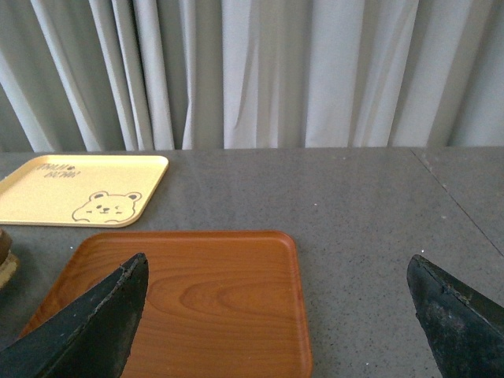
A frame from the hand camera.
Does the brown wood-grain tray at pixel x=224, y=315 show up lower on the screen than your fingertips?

Yes.

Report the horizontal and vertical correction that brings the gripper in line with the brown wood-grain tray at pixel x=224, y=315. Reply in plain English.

1.6 inches to the left and 8.9 inches down, roughly.

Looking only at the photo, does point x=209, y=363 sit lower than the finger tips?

Yes.

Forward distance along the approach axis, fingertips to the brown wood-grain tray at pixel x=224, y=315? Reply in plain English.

6.3 inches from the fingertips.

